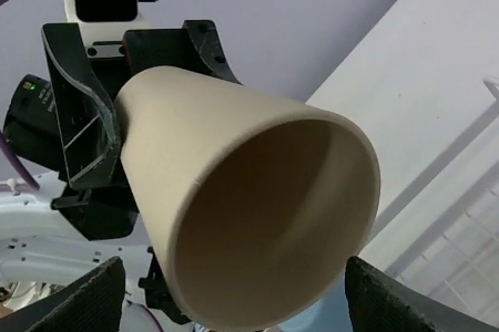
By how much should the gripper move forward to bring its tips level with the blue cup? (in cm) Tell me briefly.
Close to 5.2 centimetres.
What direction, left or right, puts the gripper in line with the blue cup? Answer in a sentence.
Pretty sure it's right.
